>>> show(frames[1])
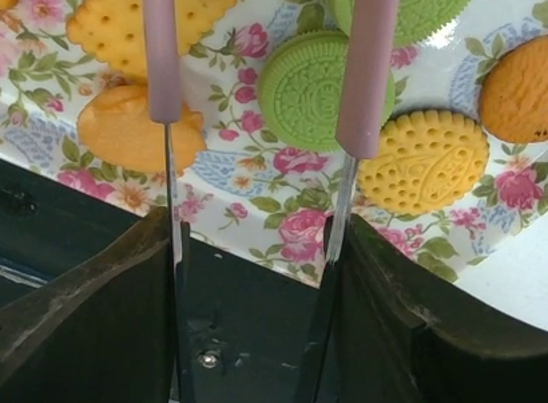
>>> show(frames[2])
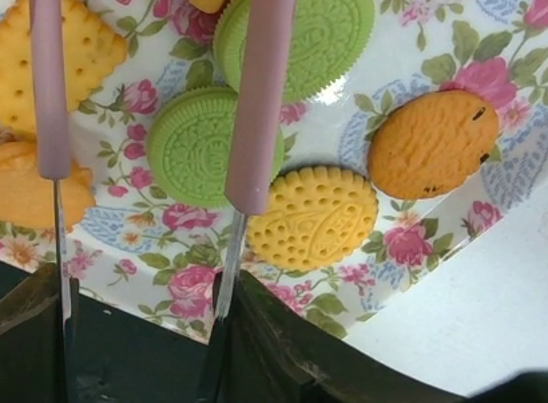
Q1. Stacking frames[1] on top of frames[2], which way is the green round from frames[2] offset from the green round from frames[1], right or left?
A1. Left.

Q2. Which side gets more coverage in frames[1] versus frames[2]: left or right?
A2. Left.

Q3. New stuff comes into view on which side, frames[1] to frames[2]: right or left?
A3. Right.

